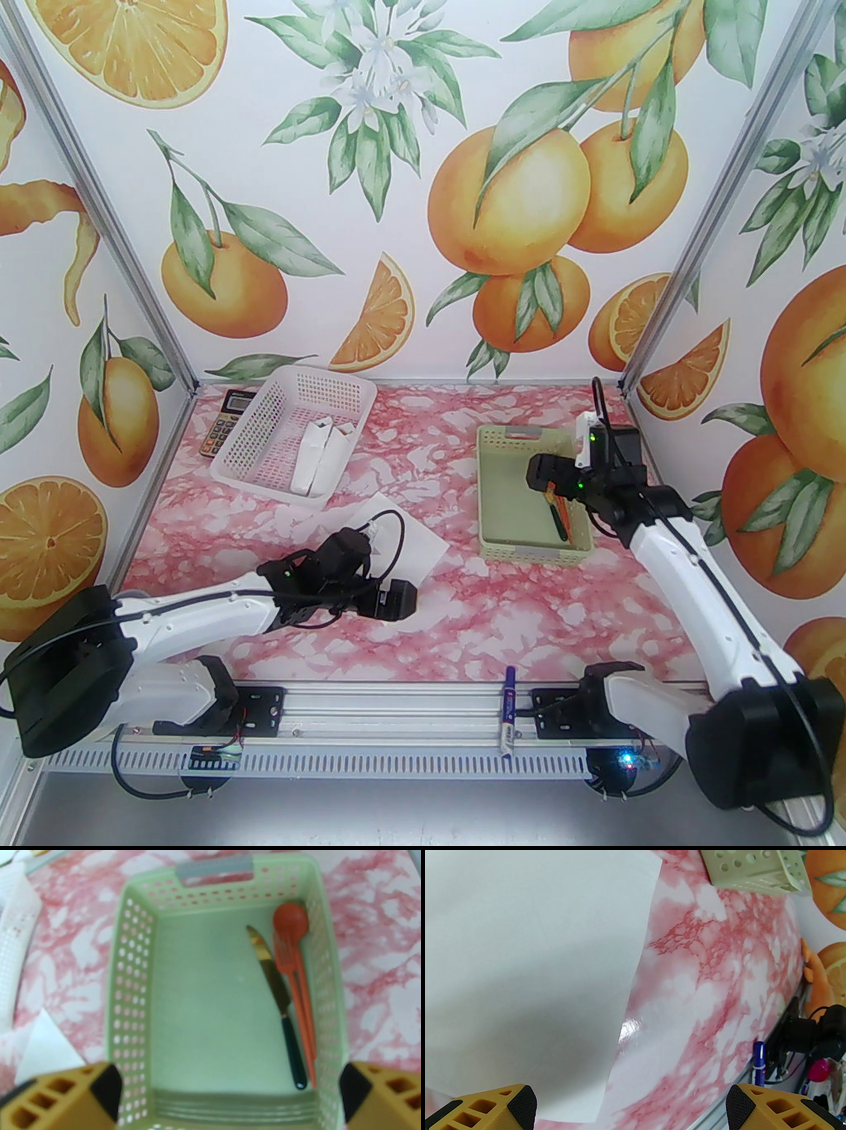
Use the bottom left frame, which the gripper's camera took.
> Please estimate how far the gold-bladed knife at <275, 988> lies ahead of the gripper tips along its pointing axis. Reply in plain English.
Around 0.171 m forward.
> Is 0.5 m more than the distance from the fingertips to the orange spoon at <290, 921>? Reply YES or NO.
YES
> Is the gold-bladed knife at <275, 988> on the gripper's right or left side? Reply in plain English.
I'm going with right.
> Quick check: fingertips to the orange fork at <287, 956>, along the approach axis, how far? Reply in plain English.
About 0.192 m.
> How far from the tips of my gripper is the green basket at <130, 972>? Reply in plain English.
Approximately 0.215 m.
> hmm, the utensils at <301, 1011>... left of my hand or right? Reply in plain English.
Right, I think.
